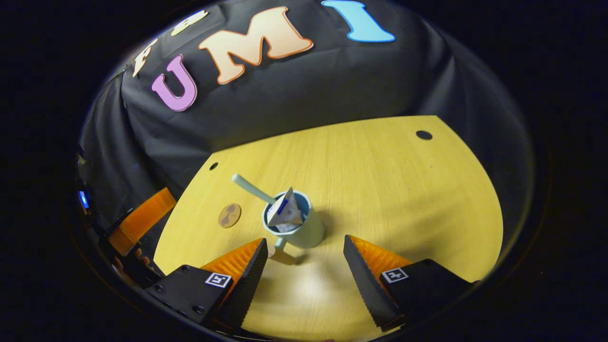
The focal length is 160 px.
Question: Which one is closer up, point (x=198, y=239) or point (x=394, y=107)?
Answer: Point (x=198, y=239), it seems.

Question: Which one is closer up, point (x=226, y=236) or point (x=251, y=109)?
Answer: Point (x=226, y=236), it seems.

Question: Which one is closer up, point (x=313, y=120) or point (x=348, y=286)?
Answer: Point (x=348, y=286), it seems.

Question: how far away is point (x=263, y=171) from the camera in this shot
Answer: I'd say 47.1 cm.

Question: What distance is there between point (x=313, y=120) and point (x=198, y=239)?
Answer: About 60.8 cm, straight-line.

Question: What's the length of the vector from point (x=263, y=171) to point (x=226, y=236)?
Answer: Estimated: 25.0 cm.

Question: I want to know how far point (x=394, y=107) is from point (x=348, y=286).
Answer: I get 61.0 cm.

